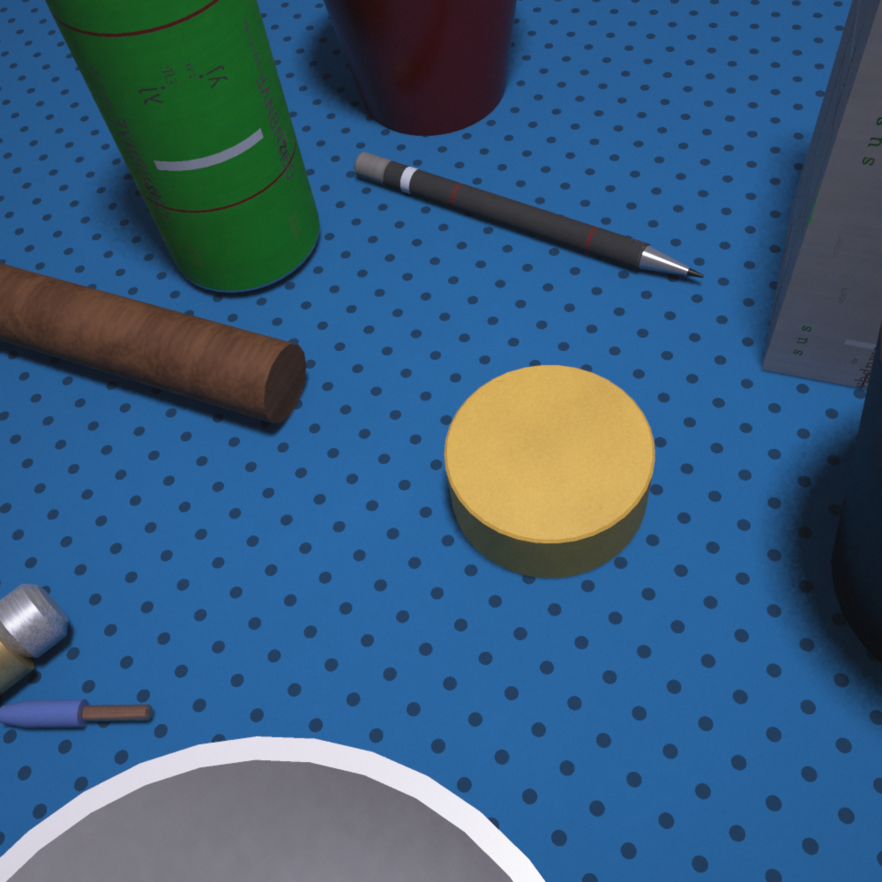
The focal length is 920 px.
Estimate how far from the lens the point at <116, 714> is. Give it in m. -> 0.236
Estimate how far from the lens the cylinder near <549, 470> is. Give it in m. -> 0.241
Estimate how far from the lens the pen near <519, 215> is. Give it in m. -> 0.312
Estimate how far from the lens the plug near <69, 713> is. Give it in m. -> 0.235
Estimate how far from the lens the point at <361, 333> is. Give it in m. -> 0.302
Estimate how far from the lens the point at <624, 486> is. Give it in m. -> 0.236
